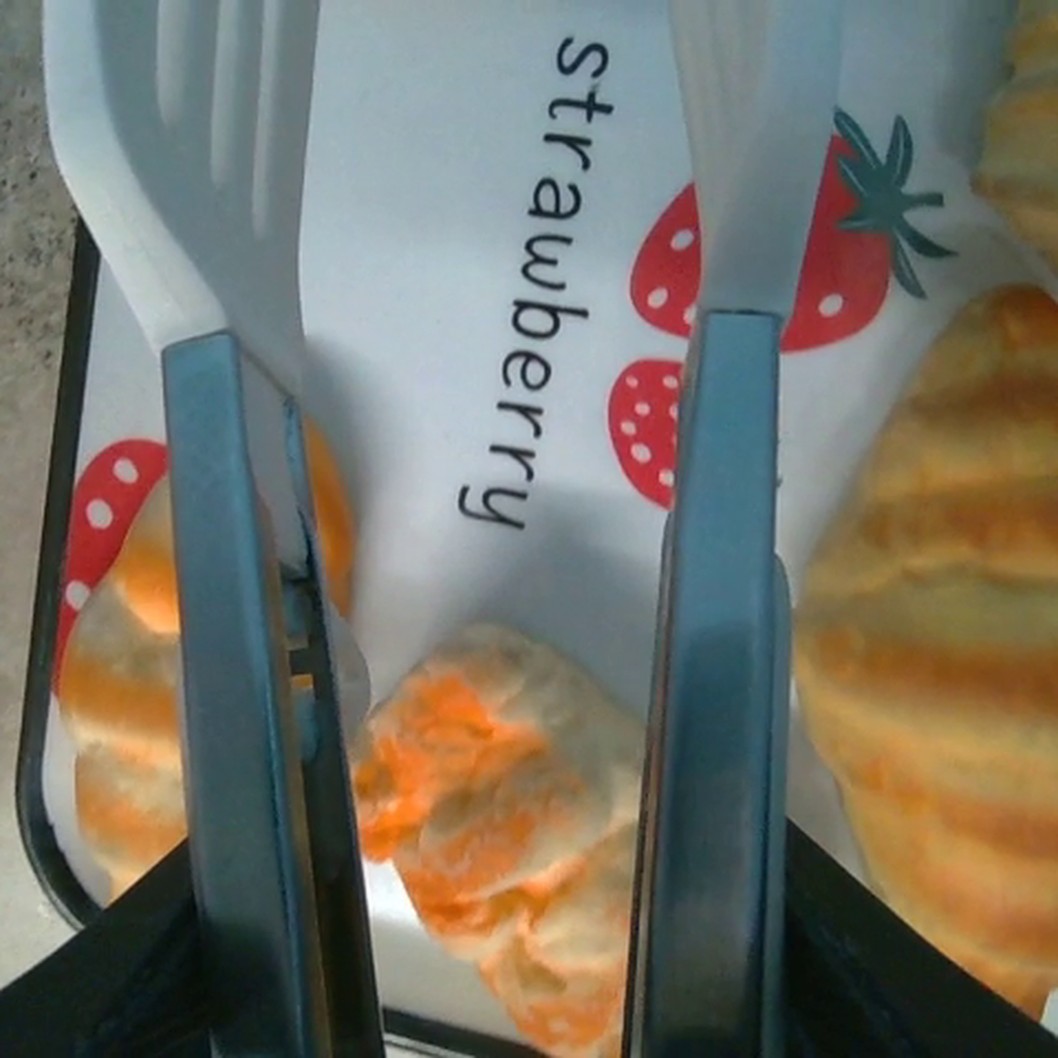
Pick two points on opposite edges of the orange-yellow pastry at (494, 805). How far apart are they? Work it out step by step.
Physical span ≈ 7.1 cm
Opposite edges: (481, 975), (508, 630)
Span in pixels = sqrt((508 - 481)^2 + (975 - 630)^2) = 346 px
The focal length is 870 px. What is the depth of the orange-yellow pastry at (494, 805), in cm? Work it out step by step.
Depth = focal length * physical span / span in pixels = 870 * 7.1 / 346 = 17.9 cm
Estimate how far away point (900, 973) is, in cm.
5.7
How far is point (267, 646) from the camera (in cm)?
6.8
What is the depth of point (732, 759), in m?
0.06
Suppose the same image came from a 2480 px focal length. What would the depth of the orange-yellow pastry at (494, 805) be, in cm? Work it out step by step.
Depth = focal length * physical span / span in pixels = 2480 * 7.1 / 346 = 50.9 cm
